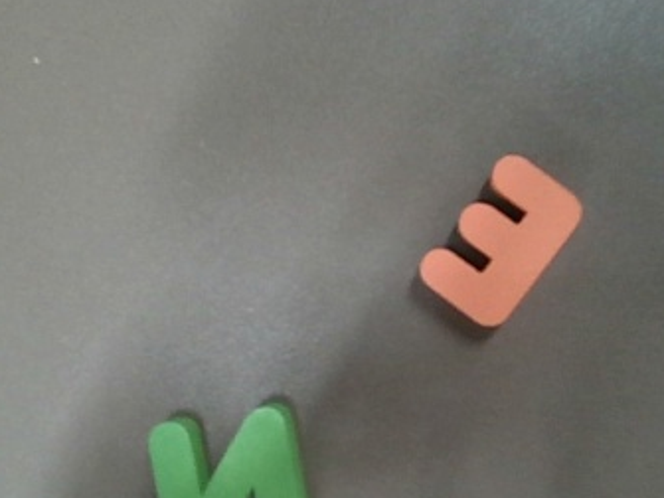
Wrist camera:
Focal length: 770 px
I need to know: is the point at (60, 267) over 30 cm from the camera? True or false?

false

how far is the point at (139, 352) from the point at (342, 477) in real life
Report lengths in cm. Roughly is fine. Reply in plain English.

The estimated distance from the point at (139, 352) to the point at (342, 477) is 5 cm.

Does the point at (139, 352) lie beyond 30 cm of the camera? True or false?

false

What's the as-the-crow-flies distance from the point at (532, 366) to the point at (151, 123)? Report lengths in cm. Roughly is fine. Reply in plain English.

The point at (151, 123) lies at a distance from the point at (532, 366) of about 10 cm.

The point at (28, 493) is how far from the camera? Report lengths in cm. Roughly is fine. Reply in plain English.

Relative to the camera, the point at (28, 493) sits at a depth of 17 cm.

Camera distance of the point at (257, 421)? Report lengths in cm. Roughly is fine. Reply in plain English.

The image puts the point at (257, 421) at a depth of 16 cm.

